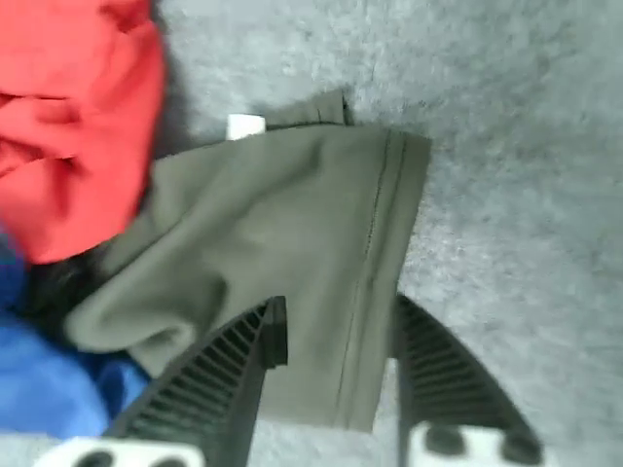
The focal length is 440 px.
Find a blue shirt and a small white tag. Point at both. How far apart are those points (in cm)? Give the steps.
Blue shirt: pixel (40, 390), depth ≈ 19.6 cm
Small white tag: pixel (244, 125), depth ≈ 19.2 cm
Offset in the image plane ≈ 14.8 cm
Depth offset = 19.6 - 19.2 = 0.4 cm
Total distance = √(offset in the image plane² + depth offset²) = √(14.8² + 0.4²) = 14.8 cm
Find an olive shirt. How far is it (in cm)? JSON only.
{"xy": [281, 224], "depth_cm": 19.5}
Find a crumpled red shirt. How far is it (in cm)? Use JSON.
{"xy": [79, 107], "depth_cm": 18.1}
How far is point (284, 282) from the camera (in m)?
0.201
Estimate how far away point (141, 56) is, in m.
0.192
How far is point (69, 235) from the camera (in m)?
0.177
